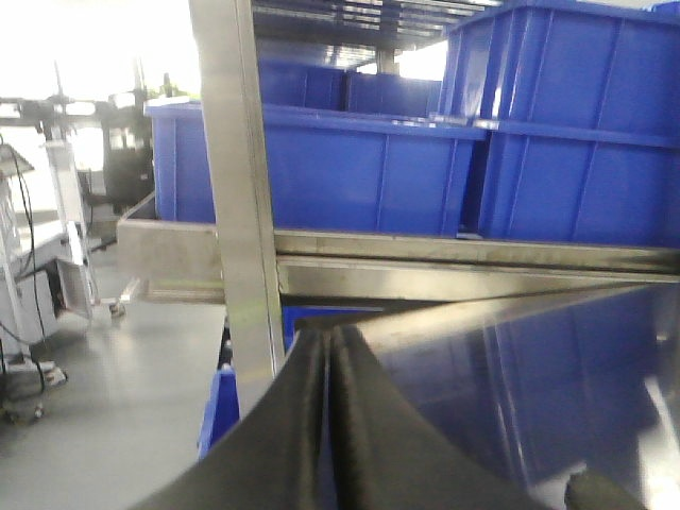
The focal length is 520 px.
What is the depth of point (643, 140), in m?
0.72
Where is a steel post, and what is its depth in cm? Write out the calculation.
Pixel: (236, 190)
Endpoints: (214, 208), (270, 202)
Span in pixels = sqrt((270 - 214)**2 + (208 - 202)**2) = 56 px
True span ~ 6.3 cm
Distance = focal length * true span / span in pixels = 520 * 6.3 / 56 = 58.5 cm
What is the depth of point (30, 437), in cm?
181.1
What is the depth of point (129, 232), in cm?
63.8
